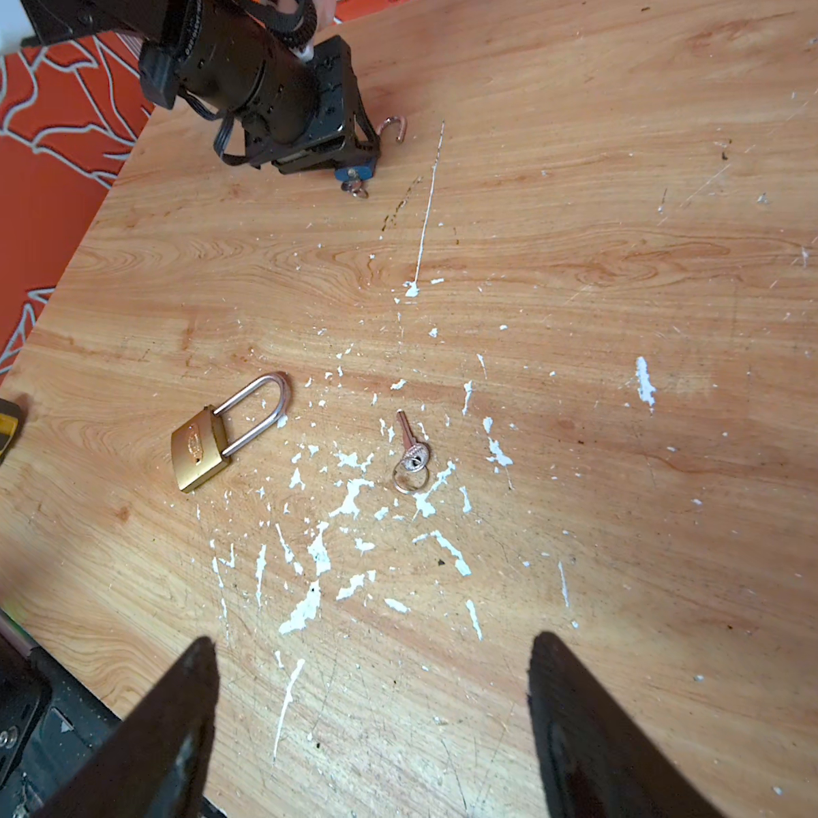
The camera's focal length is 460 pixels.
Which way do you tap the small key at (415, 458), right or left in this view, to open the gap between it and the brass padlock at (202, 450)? right
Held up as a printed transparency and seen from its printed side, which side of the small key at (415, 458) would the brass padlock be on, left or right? left
